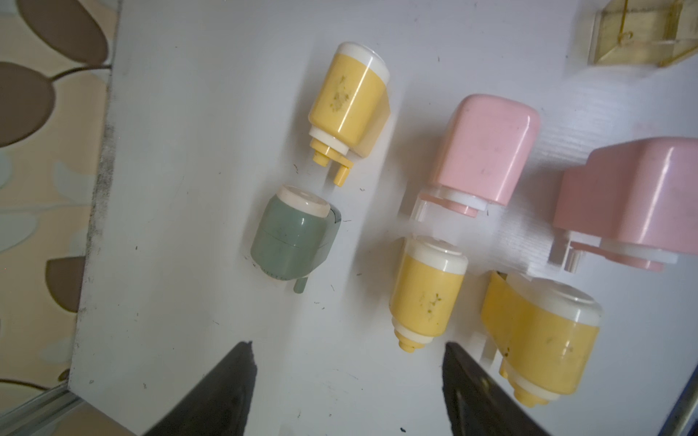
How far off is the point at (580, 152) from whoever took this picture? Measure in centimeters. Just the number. 21.3
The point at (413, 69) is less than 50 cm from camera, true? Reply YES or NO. YES.
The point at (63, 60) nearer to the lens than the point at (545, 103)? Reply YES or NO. NO.
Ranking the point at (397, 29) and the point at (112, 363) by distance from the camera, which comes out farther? point at (112, 363)
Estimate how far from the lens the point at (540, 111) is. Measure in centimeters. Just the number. 21.8
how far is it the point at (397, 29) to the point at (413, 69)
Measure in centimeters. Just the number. 4.0
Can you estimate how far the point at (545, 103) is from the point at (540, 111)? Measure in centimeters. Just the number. 0.7
